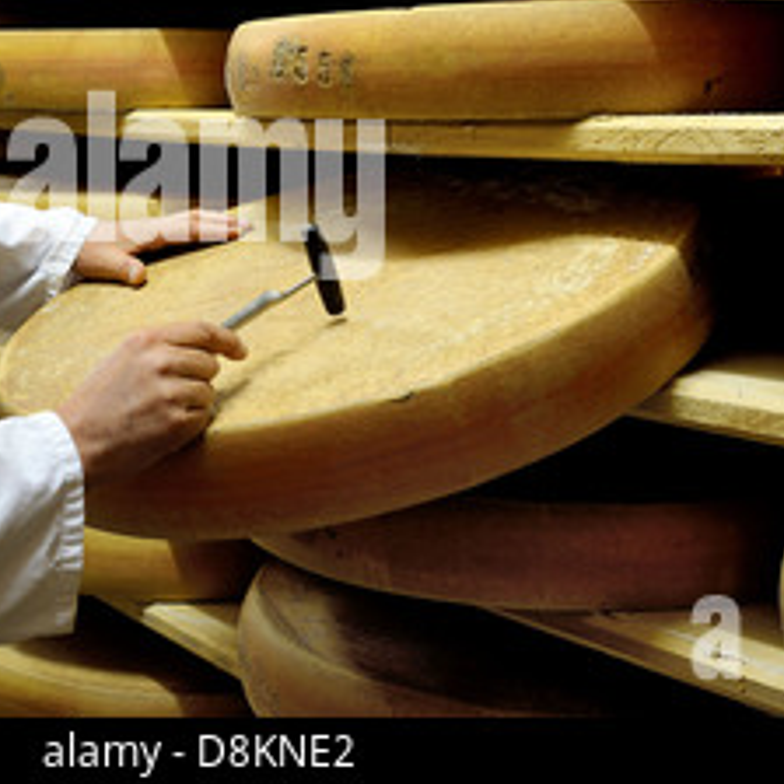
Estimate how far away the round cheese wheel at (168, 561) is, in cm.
201.8
